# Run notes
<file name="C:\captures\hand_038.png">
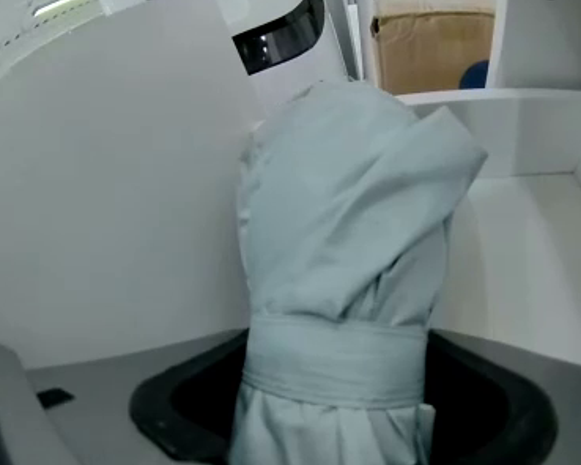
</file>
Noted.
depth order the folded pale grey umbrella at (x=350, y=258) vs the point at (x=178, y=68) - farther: the point at (x=178, y=68)
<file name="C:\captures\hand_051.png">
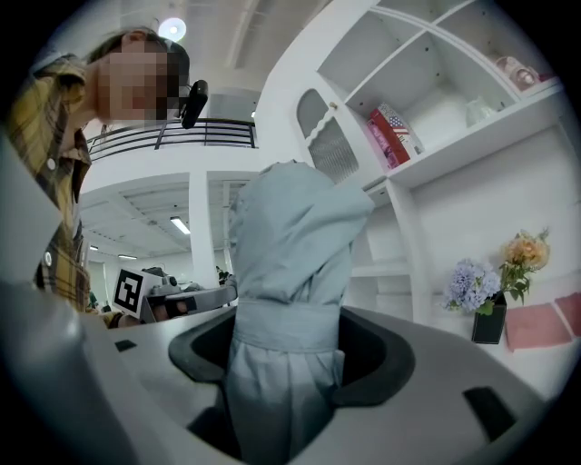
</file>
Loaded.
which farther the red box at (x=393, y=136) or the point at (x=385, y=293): the point at (x=385, y=293)
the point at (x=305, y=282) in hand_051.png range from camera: 7.8 cm
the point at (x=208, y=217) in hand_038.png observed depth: 13.4 cm
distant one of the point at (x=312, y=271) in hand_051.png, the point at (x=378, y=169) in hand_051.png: the point at (x=378, y=169) in hand_051.png
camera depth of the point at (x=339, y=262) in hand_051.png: 8.7 cm
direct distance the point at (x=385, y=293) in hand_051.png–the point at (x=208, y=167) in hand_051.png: 206.7 cm
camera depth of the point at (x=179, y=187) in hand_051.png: 178.9 cm
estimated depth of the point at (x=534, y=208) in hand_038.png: 12.6 cm
